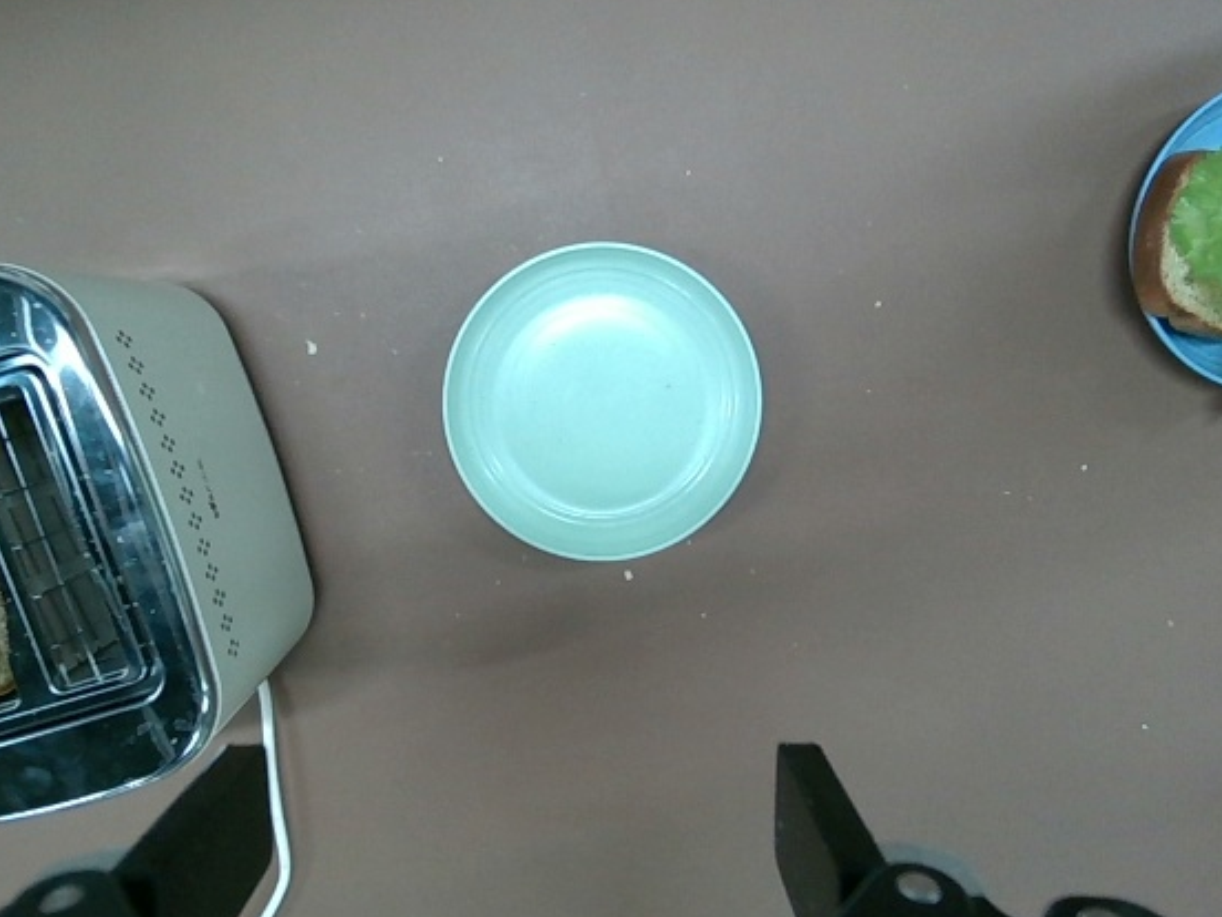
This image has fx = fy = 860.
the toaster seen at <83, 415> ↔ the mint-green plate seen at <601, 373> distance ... 11.5 inches
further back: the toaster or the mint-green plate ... The mint-green plate
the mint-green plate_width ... 7.8 inches
